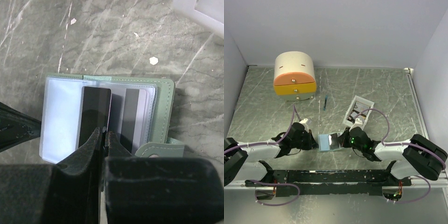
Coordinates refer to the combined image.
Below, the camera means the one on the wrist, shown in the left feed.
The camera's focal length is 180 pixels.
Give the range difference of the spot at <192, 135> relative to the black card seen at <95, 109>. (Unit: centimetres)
About -2.5 centimetres.

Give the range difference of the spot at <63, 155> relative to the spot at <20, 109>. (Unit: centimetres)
About -7.5 centimetres.

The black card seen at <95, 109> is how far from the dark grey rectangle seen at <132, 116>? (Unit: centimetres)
About 3.4 centimetres.

